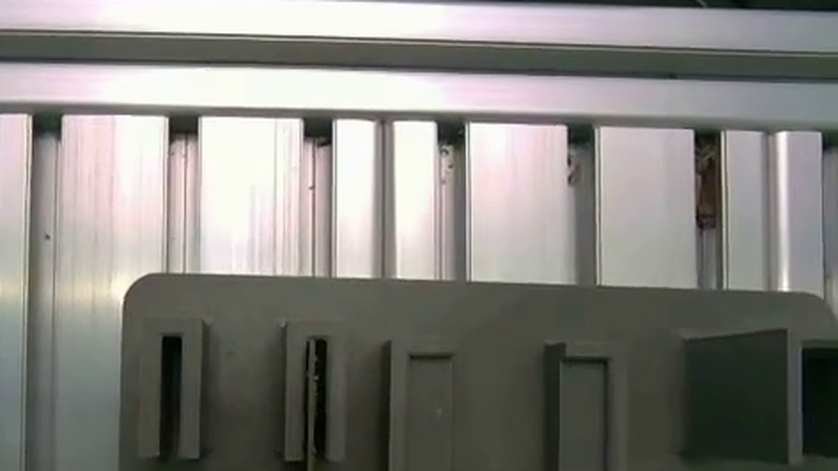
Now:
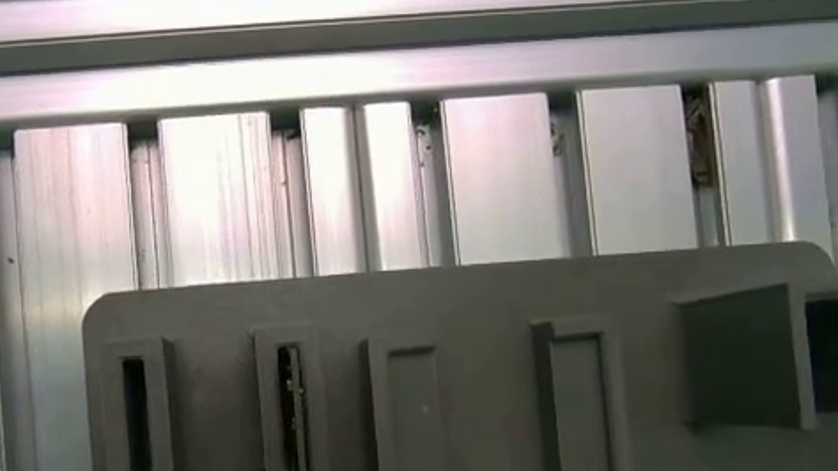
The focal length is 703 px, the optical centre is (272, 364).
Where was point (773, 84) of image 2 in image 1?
[781, 137]
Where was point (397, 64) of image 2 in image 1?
[428, 86]
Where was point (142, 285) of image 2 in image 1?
[177, 271]
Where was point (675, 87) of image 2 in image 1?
[689, 132]
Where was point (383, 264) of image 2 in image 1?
[398, 272]
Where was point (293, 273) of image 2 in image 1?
[313, 272]
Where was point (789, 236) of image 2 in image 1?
[784, 283]
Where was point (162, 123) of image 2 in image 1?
[202, 120]
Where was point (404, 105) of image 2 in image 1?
[432, 124]
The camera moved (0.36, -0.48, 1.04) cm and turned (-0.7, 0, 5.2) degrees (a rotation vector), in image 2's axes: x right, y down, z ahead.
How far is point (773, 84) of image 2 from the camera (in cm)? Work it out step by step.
Match in image 1: (781, 137)
Lens distortion: small
Without the rotation = (781, 137) rotated by (0.7, 0, -5.2) degrees = (760, 82)
Parallax in x = 760 - 773 = -13 px
Pixels from centre = 760 - 272 = 488 px
Depth = (focal length × move right - pixels from centre × move ahead) / parallax = (703 × 0.36 - 488 × 1.04) / (-13) = (253.08 - 507.52) / (-13) = -254.44 / (-13) = 19.6 cm
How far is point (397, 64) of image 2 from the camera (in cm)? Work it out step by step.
Match in image 1: (428, 86)
Lens distortion: small
Without the rotation = (428, 86) rotated by (0.7, 0, -5.2) degrees = (402, 63)
Parallax in x = 402 - 397 = 5 px, too small to triangulate
Estimated depth ≈ 19.9 cm
